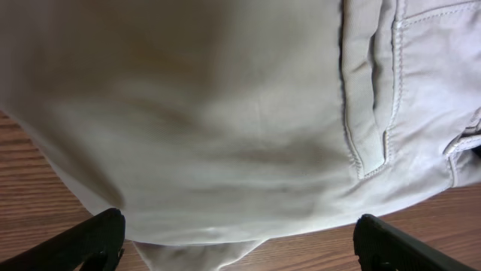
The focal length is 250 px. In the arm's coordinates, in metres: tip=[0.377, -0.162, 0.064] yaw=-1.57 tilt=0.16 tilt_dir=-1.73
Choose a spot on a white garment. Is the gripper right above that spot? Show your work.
White garment: at (251, 120)
Where the gripper would land: (223, 140)
Offset right in the picture ~ 0.018 m
Offset up in the picture ~ 0.014 m
Picture right, in the arm's axes = (cos(yaw), sin(yaw)) = (cos(-1.57), sin(-1.57)) = (0.001, -1.000)
Picture up, in the arm's axes = (-sin(yaw), cos(yaw)) = (1.000, 0.001)
Move = offset right * picture right + offset up * picture up = 0.018 * (0.001, -1.000) + 0.014 * (1.000, 0.001) = (0.014, -0.018) m
Target = tip + move = (0.377, -0.162) + (0.014, -0.018) = (0.391, -0.180) m
Length of the move = sqrt(0.014**2 + (-0.018)**2) = 0.023 m
Lined up (within 0.02 m)? 0.023 >= 0.02, so no
